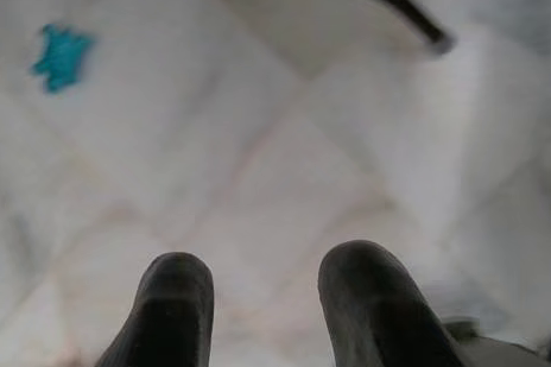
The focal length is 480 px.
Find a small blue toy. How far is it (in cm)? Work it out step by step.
Position in the image: (59, 62)
Edges: (53, 92), (69, 27)
Span in the image = sqrt((69 - 53)**2 + (92 - 27)**2) = 67 px
Real span ~ 10.5 cm
Depth = focal length * real span / span in the image = 480 * 10.5 / 67 = 75.2 cm
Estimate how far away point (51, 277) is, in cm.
68.3
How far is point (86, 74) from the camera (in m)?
0.71
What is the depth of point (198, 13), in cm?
72.3
